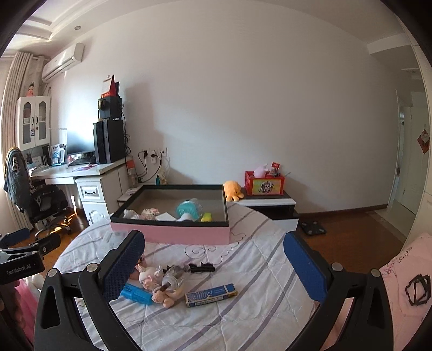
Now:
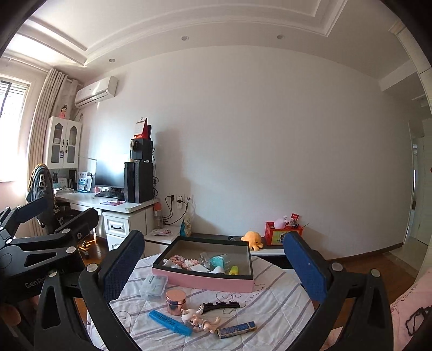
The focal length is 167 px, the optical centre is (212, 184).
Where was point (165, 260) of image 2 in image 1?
[125, 211]
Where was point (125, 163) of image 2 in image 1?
[94, 124]
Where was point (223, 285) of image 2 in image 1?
[193, 236]
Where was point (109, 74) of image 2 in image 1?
[74, 42]
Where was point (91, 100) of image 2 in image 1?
[57, 70]
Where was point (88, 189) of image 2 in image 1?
[62, 161]
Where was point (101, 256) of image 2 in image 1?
[82, 228]
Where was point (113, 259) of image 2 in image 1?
on the gripper
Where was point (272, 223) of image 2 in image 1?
[251, 172]
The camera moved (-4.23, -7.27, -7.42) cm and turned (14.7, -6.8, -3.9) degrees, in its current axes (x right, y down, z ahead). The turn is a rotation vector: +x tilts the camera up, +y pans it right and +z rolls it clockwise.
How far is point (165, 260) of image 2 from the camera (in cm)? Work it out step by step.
In image 1: (125, 211)
Lens distortion: too large to triangulate
Depth ~ 44.8 cm
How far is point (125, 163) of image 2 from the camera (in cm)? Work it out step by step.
In image 1: (94, 124)
Lens distortion: too large to triangulate
Depth ~ 134.6 cm
